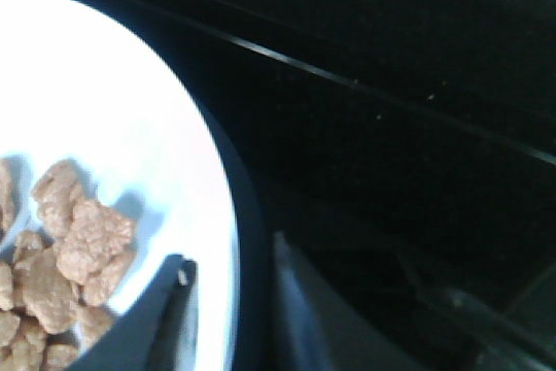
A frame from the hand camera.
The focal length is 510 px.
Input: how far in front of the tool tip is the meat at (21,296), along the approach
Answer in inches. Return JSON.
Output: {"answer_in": 1.2}
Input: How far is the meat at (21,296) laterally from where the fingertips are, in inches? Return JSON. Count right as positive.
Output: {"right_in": -2.5}
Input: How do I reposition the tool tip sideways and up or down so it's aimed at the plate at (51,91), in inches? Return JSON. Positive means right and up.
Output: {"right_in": -2.5, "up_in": 1.1}
